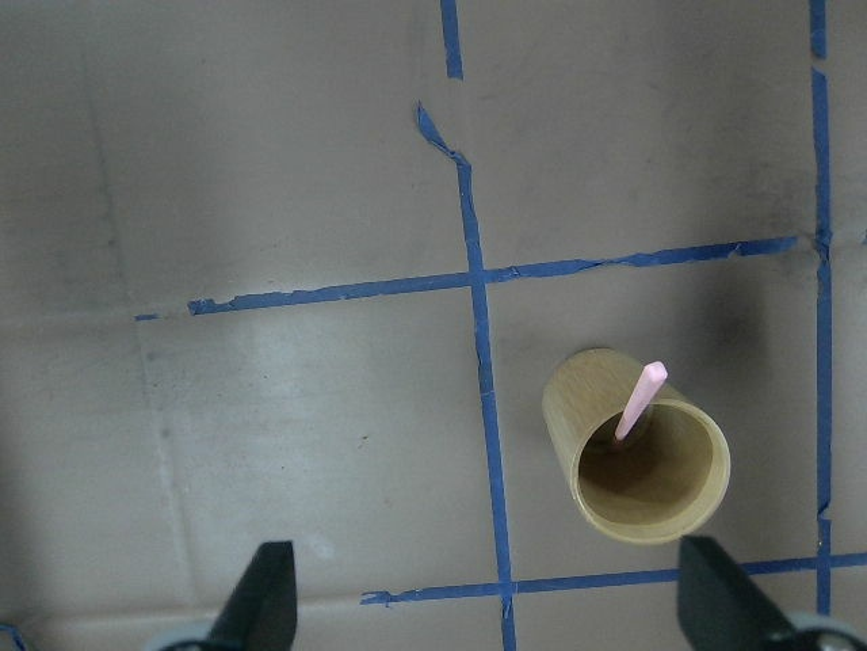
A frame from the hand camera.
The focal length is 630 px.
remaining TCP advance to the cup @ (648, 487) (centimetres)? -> 21.8 cm
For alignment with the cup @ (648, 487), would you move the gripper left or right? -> right
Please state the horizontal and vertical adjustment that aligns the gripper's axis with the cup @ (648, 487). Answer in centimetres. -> right: 11.6 cm and down: 6.1 cm
